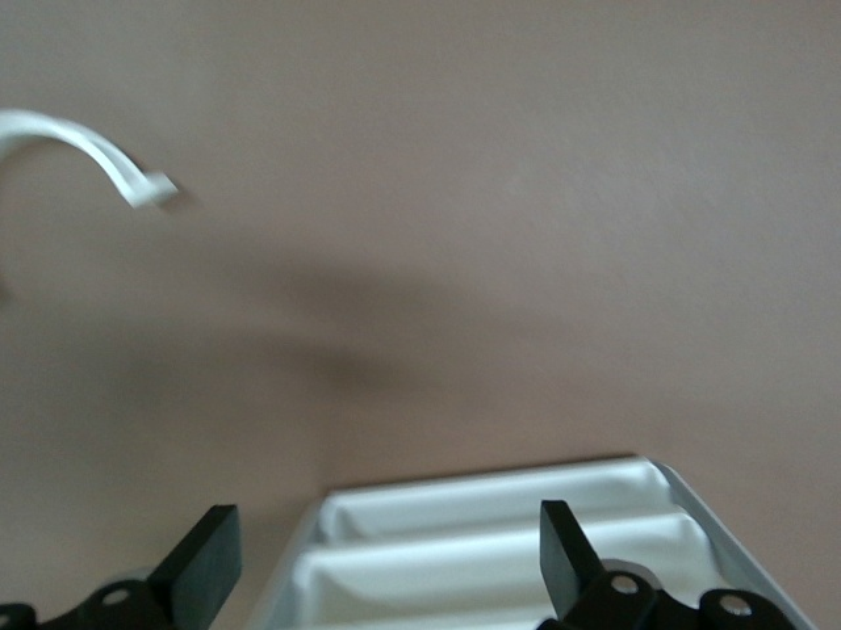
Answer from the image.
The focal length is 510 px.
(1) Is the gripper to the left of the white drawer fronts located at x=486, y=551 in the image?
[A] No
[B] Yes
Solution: B
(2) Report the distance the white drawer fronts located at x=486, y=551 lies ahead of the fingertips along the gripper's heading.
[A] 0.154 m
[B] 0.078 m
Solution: A
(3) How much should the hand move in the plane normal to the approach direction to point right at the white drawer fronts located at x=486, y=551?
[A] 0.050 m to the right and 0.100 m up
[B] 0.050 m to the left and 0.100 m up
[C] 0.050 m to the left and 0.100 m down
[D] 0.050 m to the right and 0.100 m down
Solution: D
